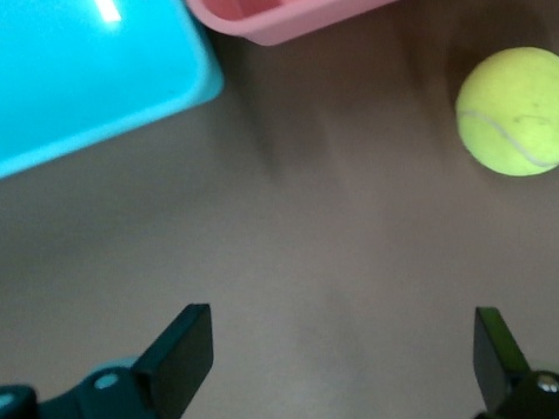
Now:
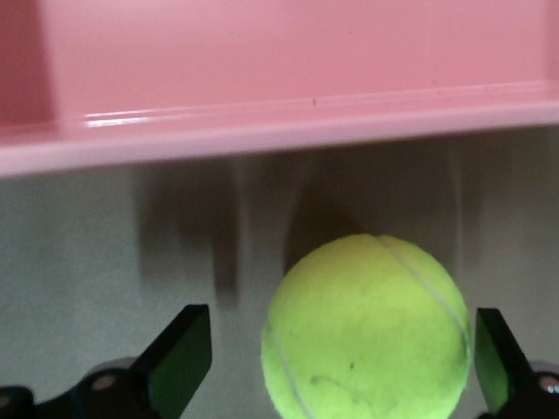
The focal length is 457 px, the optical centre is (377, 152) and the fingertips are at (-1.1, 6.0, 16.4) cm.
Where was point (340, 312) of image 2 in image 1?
[519, 80]
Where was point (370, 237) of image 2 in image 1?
[511, 49]
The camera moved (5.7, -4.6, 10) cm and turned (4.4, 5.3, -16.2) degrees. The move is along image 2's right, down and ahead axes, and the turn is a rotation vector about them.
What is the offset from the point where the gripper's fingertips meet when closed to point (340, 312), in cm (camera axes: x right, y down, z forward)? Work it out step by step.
Same point in image 1: (519, 80)
Lens distortion: small
Without the rotation = (519, 80) rotated by (-4.4, -5.3, 16.2) degrees = (483, 152)
Shift in y = 152 − 312 = -160 px
Pixels from centre = 152 − 152 = 0 px
Depth = (focal length × move down − pixels from centre × move ahead) ÷ shift = (457 × (-4.6) − 0 × 10) ÷ (-160) = (-2102.2 − 0) ÷ (-160) = -2102.2 ÷ (-160) = 13.1 cm
Right of the camera = (x − centre x) × depth ÷ focal length = (340 − 377) × 13.1 ÷ 457 = -1.1 cm
Down from the camera = (y − centre y) × depth ÷ focal length = (312 − 152) × 13.1 ÷ 457 = 4.6 cm
From the fingertips = (right, down, depth) − fingertips = (-1.1, 4.6, 13.1) − (-1.1, 6.0, 16.4) = (0.0, -1.4, -3.3) cm
Between the fingers? maybe
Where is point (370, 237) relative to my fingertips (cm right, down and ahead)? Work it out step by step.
Same point in image 1: (511, 49)
Lens distortion: small
Without the rotation = (511, 49) rotated by (-4.4, -5.3, 16.2) degrees = (483, 121)
Shift in y = 121 − 237 = -116 px
Pixels from centre = 121 − 152 = -31 px
Depth = (focal length × move down − pixels from centre × move ahead) ÷ shift = (457 × (-4.6) − (-31) × 10) ÷ (-116) = (-2102.2 − (-310)) ÷ (-116) = -1792.2 ÷ (-116) = 15.5 cm
Right of the camera = (x − centre x) × depth ÷ focal length = (370 − 377) × 15.5 ÷ 457 = -0.2 cm
Down from the camera = (y − centre y) × depth ÷ focal length = (237 − 152) × 15.5 ÷ 457 = 2.9 cm
From the fingertips = (right, down, depth) − fingertips = (-0.2, 2.9, 15.5) − (-1.1, 6.0, 16.4) = (0.9, -3.1, -0.9) cm
Between the fingers? no
